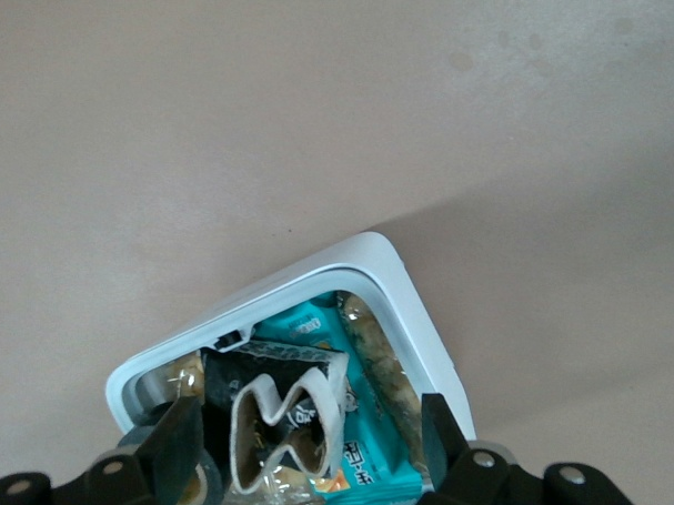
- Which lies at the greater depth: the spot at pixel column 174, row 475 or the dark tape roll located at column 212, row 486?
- The dark tape roll located at column 212, row 486
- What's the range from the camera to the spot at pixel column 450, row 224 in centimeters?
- Around 27.7 centimetres
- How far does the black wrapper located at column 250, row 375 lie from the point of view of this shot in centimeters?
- Around 19.9 centimetres
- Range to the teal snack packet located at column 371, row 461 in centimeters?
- Around 19.5 centimetres
